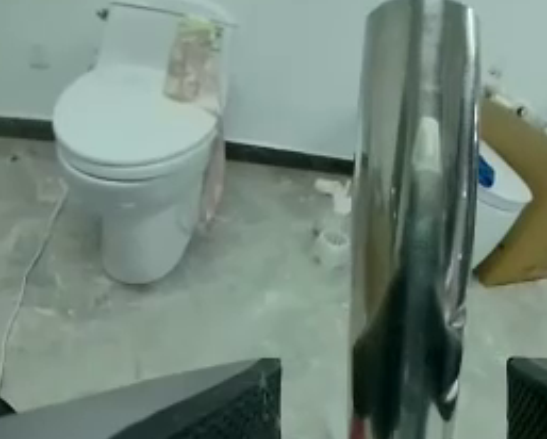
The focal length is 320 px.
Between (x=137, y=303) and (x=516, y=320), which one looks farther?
(x=516, y=320)

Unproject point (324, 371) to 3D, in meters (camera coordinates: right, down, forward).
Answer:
(0.106, 0.374, 0.754)

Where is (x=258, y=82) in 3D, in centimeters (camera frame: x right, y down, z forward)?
(-8.1, -54.1, 126.4)

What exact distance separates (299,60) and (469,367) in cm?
126.0

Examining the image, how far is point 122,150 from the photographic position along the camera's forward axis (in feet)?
1.82

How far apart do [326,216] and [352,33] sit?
0.75m

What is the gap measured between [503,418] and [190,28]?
1.22 m

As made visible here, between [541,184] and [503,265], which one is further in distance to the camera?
[503,265]

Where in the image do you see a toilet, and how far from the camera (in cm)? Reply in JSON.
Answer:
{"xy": [137, 156], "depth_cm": 55.5}

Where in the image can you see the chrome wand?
(413,301)

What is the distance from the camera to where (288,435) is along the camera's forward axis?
626mm

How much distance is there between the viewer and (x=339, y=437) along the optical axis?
2.056ft

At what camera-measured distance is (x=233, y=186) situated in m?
1.31

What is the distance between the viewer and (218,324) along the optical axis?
2.707ft

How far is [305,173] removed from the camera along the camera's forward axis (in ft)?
4.96

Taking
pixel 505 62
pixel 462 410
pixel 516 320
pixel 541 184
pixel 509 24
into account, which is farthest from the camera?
pixel 505 62

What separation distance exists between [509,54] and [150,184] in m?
1.68

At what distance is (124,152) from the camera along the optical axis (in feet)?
1.82

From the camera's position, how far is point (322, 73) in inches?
49.48
